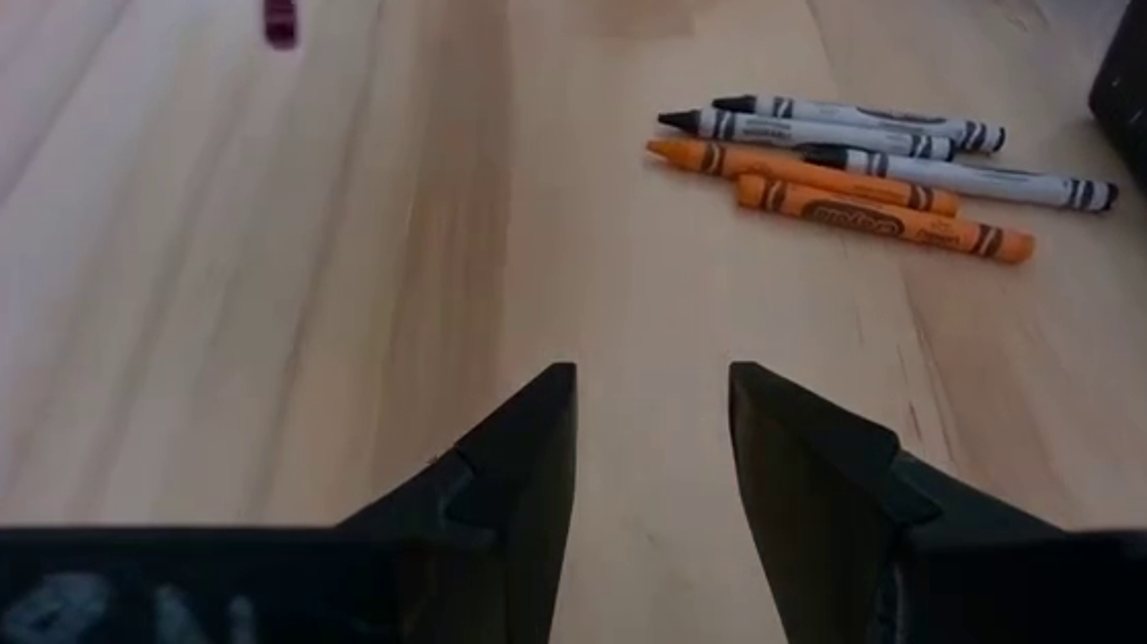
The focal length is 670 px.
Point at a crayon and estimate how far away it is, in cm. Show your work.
Position in the image: (1004, 245)
Edge pixels: (736, 187), (1033, 251)
Size in pixels = √((1033 − 736)² + (251 − 187)²) = 304 px
Actual size ≈ 8.4 cm
Depth = focal length × actual size / size in pixels = 670 × 8.4 / 304 = 18.5 cm
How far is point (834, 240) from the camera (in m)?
0.192
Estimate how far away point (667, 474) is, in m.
0.152
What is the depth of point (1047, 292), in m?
0.184
